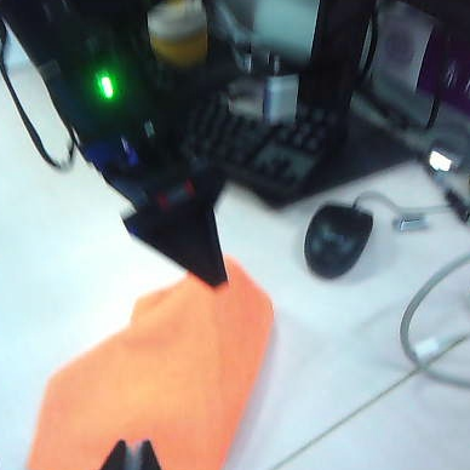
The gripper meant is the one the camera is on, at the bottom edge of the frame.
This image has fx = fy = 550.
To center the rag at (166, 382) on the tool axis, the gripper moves 12 millimeters left and 288 millimeters down.
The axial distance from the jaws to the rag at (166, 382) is 286 millimeters.
